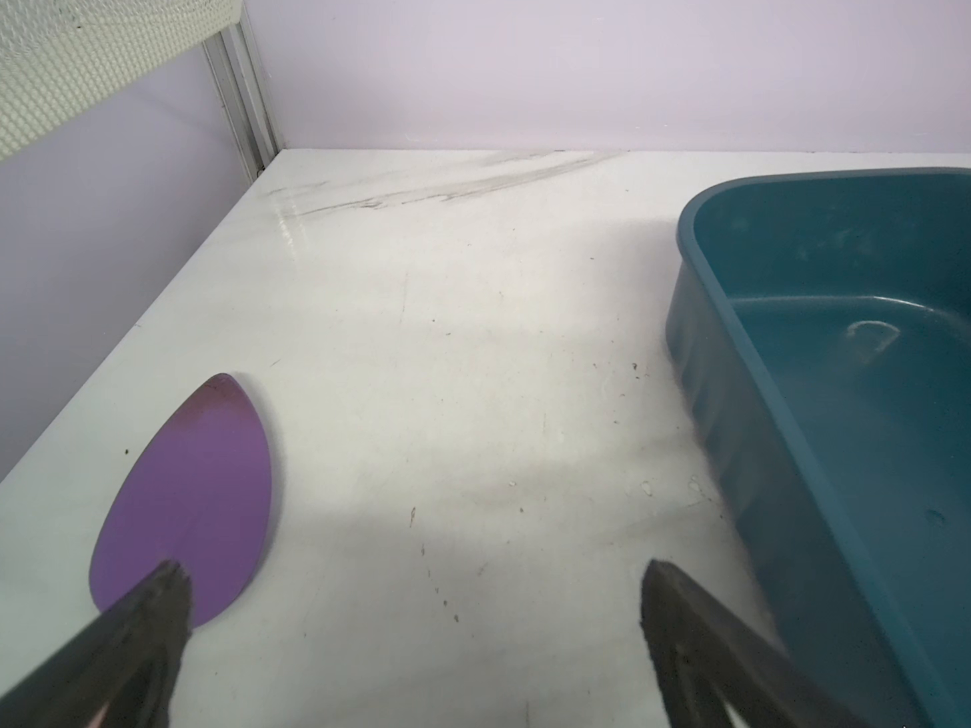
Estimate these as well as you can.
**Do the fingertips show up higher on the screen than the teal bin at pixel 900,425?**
no

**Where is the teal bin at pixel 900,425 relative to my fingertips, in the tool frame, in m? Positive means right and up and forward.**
[+0.199, -0.026, +0.085]

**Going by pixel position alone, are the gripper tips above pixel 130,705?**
yes

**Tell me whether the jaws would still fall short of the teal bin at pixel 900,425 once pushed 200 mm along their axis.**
no

